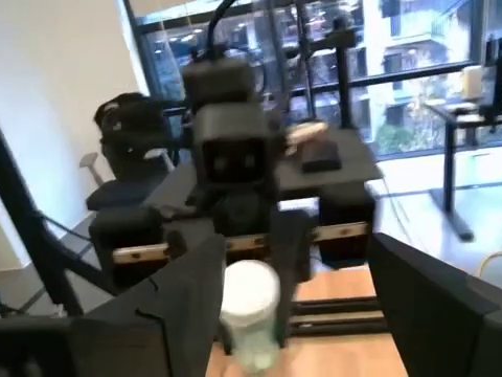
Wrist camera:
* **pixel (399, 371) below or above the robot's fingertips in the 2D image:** Below.
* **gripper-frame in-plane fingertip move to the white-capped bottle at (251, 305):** 2 centimetres to the left; 3 centimetres down.
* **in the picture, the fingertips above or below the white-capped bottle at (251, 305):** Above.
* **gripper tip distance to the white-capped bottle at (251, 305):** 4 centimetres.
